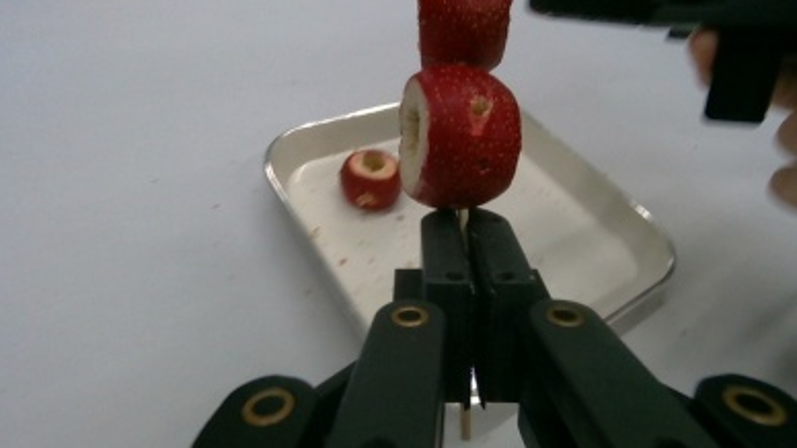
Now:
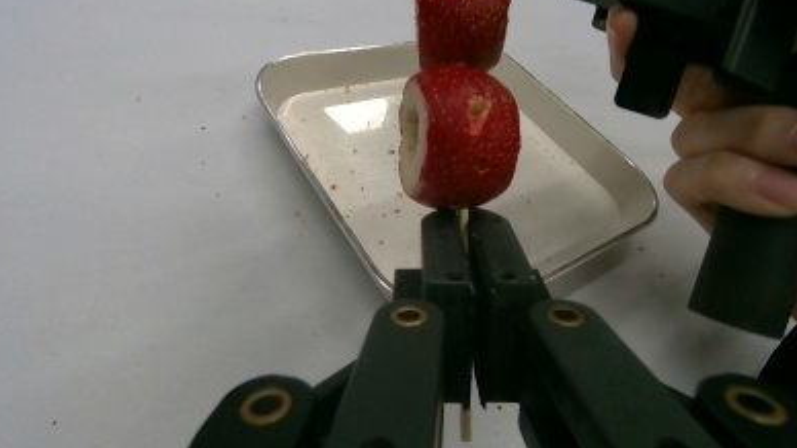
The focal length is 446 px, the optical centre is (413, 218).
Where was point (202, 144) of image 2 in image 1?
[215, 224]
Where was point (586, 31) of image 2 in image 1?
[597, 67]
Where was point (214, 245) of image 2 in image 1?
[226, 332]
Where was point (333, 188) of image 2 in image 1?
[342, 262]
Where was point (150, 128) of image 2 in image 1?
[166, 210]
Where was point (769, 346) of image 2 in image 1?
out of view
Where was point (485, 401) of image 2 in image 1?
on the gripper
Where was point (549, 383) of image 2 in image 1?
on the gripper
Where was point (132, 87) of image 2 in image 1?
[149, 169]
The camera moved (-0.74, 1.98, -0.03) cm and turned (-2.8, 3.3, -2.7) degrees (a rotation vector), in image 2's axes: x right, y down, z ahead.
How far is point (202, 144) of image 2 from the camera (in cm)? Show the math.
Same point in image 1: (215, 224)
Lens distortion: small
Without the rotation = (215, 224) rotated by (2.8, -3.3, 2.7) degrees = (184, 192)
Parallax in y = 192 - 144 = 48 px
Pixels from centre = 192 - 218 = -26 px
Depth = (focal length * move down - pixels from centre * move ahead) / parallax = (446 * 1.98 - (-26) * (-0.03)) / 48 = (883.08 - 0.78) / 48 = 882.3 / 48 = 18.4 cm
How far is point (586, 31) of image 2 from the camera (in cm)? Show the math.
Same point in image 1: (597, 67)
Lens distortion: small
Without the rotation = (597, 67) rotated by (2.8, -3.3, 2.7) degrees = (578, 54)
Parallax in y = 54 - 31 = 23 px
Pixels from centre = 54 - 218 = -164 px
Depth = (focal length * move down - pixels from centre * move ahead) / parallax = (446 * 1.98 - (-164) * (-0.03)) / 23 = (883.08 - 4.92) / 23 = 878.16 / 23 = 38.2 cm
